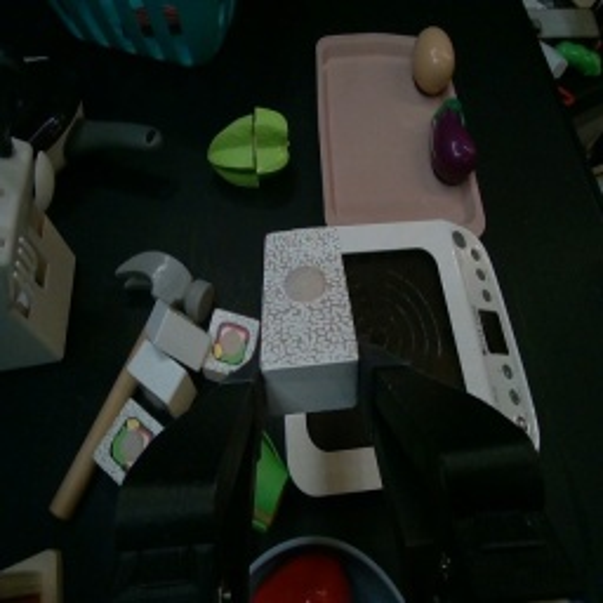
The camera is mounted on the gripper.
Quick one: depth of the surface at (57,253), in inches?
11.2 in.
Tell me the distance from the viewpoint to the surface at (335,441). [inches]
Depth: 9.6 in.
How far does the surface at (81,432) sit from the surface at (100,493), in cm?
Approximately 3.9 cm.
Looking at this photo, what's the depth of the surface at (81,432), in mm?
I'd estimate 274 mm.
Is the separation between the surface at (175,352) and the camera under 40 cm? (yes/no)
yes
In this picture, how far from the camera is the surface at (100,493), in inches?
That's 10.2 in.
